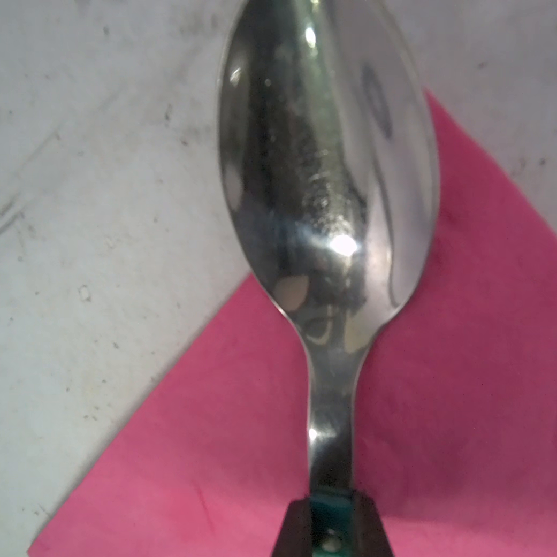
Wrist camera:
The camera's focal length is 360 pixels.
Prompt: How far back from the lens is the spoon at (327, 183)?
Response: Roughly 7.1 cm

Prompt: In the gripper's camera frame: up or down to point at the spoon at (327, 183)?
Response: Up

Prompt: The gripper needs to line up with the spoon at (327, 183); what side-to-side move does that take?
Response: 0.1 cm right

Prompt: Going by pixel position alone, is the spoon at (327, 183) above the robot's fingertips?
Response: Yes

